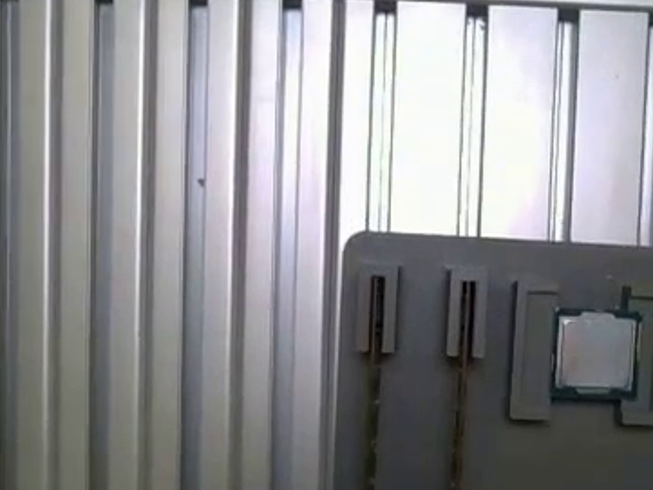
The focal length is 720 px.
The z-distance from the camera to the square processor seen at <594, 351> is 29 centimetres.
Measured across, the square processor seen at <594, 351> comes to 3 centimetres.
